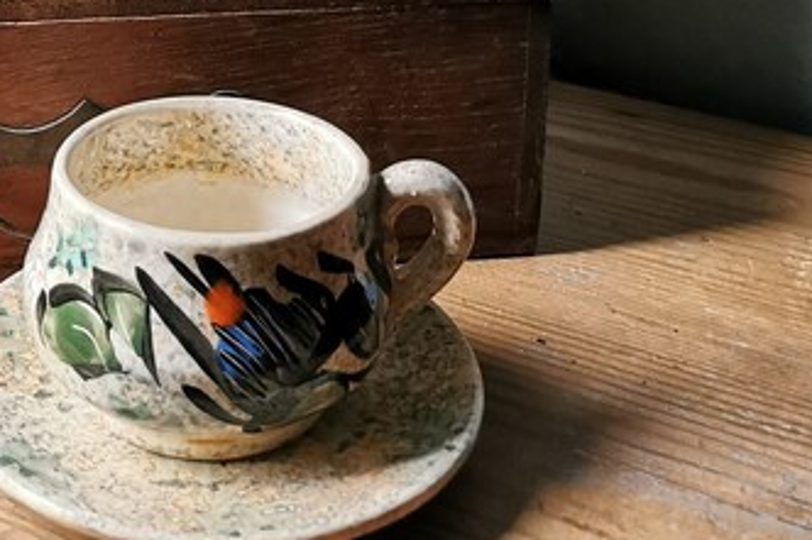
The image puts the wooden box at a depth of seventy-six centimetres.
Relative to the camera, the ceramic coffee cup seen at (226, 267) sits at a depth of sixty-three centimetres.
The ceramic saucer seen at (216, 494) appears at a camera distance of sixty-five centimetres.
The z-distance from the camera to the spot at (639, 67) is ninety-four centimetres.
Comparing the spot at (546, 409) and the spot at (690, 111), the more distant object is the spot at (690, 111).
The spot at (343, 458) sits sixty-six centimetres from the camera.
